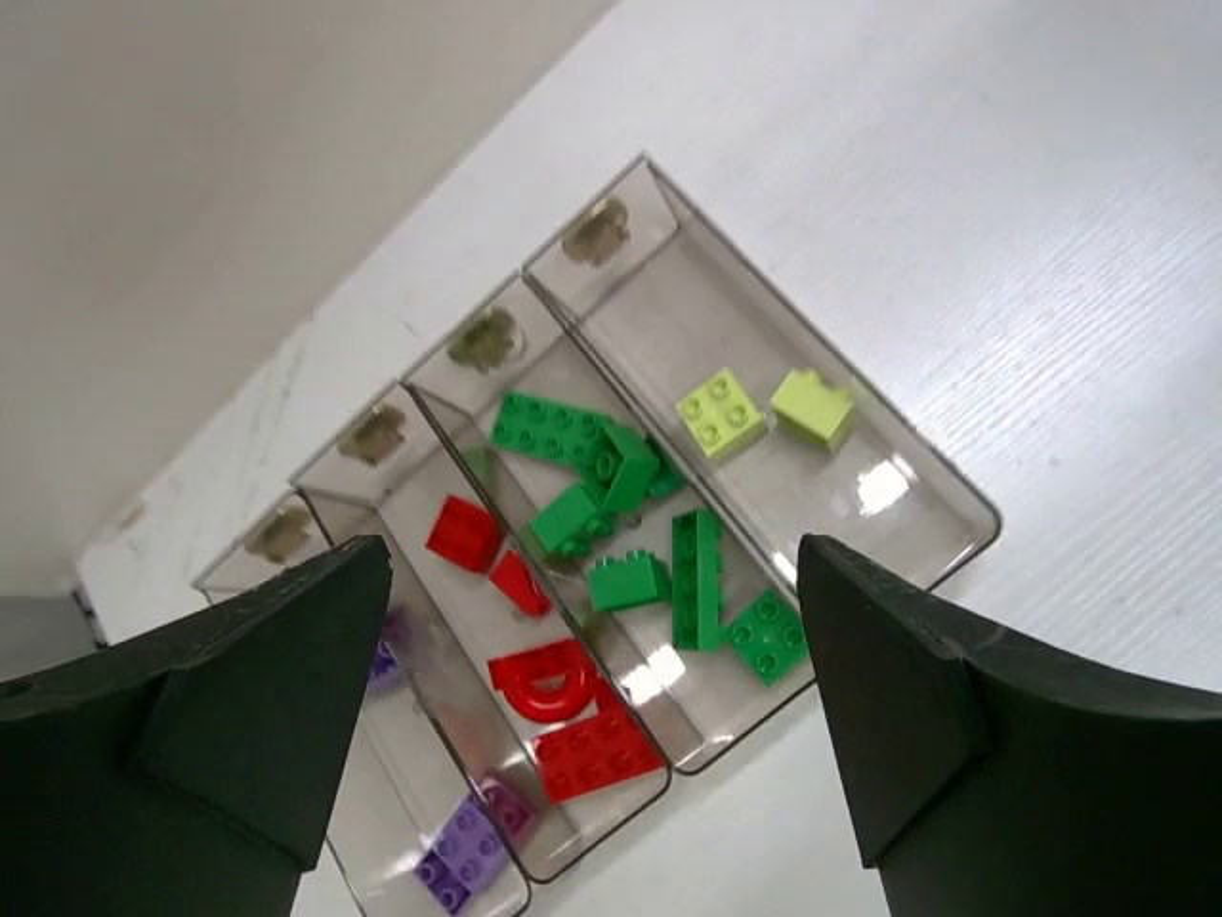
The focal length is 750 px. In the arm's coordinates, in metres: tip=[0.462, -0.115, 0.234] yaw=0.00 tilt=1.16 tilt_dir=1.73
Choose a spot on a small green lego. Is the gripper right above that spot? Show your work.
Small green lego: at (718, 415)
Going straight down, the gripper lands at: (757, 607)
Offset right in the image ≈ -0.013 m
Offset up in the image ≈ 0.090 m
Image right, in the arm's axes = (cos(yaw), sin(yaw)) = (cos(0.00), sin(0.00)) = (1.000, 0.000)
Image up, in the arm's axes = (-sin(yaw), cos(yaw)) = (0.000, 1.000)
Move = offset right × image right + offset up × image up = -0.013 × (1.000, 0.000) + 0.090 × (0.000, 1.000) = (-0.013, 0.090) m
Target = tip + move = (0.462, -0.115) + (-0.013, 0.090) = (0.449, -0.025) m
Distance to move = √((-0.013)² + 0.090²) = 0.091 m
Lined up (within 0.02 m)? 0.091 ≥ 0.02, so no
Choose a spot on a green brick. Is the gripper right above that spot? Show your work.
Green brick: at (694, 530)
Going straight down, the gripper lands at: (757, 607)
Offset right in the image ≈ -0.028 m
Offset up in the image ≈ 0.036 m
Image right, in the arm's axes = (cos(yaw), sin(yaw)) = (cos(0.00), sin(0.00)) = (1.000, 0.000)
Image up, in the arm's axes = (-sin(yaw), cos(yaw)) = (0.000, 1.000)
Move = offset right × image right + offset up × image up = -0.028 × (1.000, 0.000) + 0.036 × (0.000, 1.000) = (-0.028, 0.036) m
Target = tip + move = (0.462, -0.115) + (-0.028, 0.036) = (0.434, -0.079) m
Distance to move = √((-0.028)² + 0.036²) = 0.046 m
Lined up (within 0.02 m)? 0.046 ≥ 0.02, so no
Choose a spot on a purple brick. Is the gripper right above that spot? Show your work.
Purple brick: at (430, 870)
Going straight down, the gripper lands at: (757, 607)
Offset right in the image ≈ -0.165 m
Offset up in the image ≈ -0.122 m
Image right, in the arm's axes = (cos(yaw), sin(yaw)) = (cos(0.00), sin(0.00)) = (1.000, 0.000)
Image up, in the arm's axes = (-sin(yaw), cos(yaw)) = (0.000, 1.000)
Move = offset right × image right + offset up × image up = -0.165 × (1.000, 0.000) + (-0.122) × (0.000, 1.000) = (-0.165, -0.122) m
Target = tip + move = (0.462, -0.115) + (-0.165, -0.122) = (0.297, -0.237) m
Distance to move = √((-0.165)² + (-0.122)²) = 0.205 m
Lined up (within 0.02 m)? 0.205 ≥ 0.02, so no
